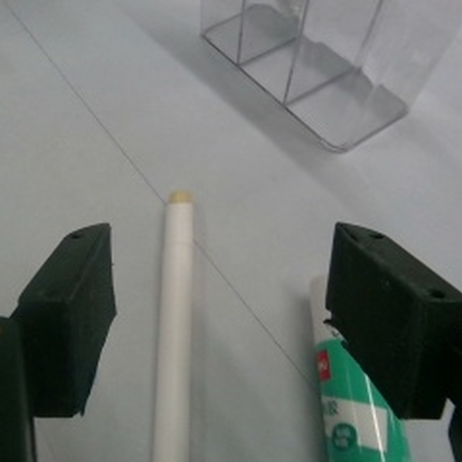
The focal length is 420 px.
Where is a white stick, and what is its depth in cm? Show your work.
Pixel: (176, 328)
Edge pixels: (159, 326), (191, 326)
Span in the image = 191 − 159 = 32 px
Physical span ≈ 1.3 cm
Depth = focal length × physical span / span in the image = 420 × 1.3 / 32 = 17.1 cm
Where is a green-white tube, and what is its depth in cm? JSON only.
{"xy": [343, 412], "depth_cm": 13.3}
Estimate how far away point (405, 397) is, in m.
0.07
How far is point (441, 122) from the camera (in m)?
0.22
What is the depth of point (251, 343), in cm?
16.7
